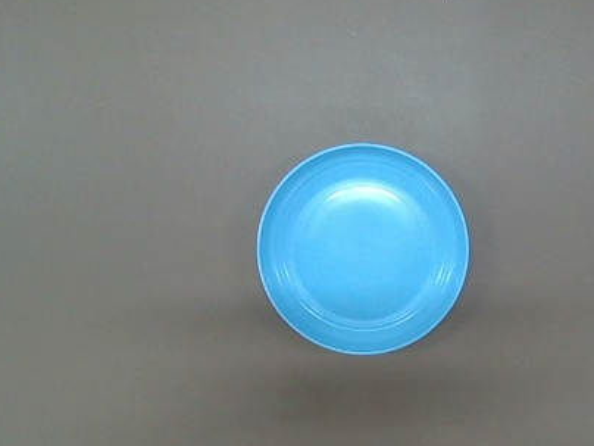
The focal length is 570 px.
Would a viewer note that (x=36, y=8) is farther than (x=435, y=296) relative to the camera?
Yes

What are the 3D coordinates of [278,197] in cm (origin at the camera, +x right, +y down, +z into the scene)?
(-1.6, -2.2, 54.1)

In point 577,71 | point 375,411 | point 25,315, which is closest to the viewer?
point 577,71

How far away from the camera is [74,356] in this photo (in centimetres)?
60.0

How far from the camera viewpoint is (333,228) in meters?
0.548

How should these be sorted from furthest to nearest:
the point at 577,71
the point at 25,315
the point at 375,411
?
the point at 25,315 > the point at 375,411 > the point at 577,71

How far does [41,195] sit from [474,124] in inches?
16.70

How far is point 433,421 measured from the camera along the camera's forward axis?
552mm

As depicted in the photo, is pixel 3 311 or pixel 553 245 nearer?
pixel 553 245

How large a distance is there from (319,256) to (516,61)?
259 millimetres

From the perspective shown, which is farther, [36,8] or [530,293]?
[36,8]

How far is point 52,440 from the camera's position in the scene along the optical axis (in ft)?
1.999

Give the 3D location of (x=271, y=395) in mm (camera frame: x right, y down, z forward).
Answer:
(-26, 176, 574)

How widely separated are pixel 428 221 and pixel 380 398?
0.607ft

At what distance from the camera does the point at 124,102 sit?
57.6cm

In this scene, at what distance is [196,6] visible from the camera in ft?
1.841

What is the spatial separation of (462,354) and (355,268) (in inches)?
5.43

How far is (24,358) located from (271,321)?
260 mm

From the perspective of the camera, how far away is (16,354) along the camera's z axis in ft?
1.994

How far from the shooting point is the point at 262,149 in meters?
0.561

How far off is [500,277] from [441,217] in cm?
8.5

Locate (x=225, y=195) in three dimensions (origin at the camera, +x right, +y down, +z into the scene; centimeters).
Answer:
(-6.7, -2.6, 56.8)

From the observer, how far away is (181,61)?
0.566m
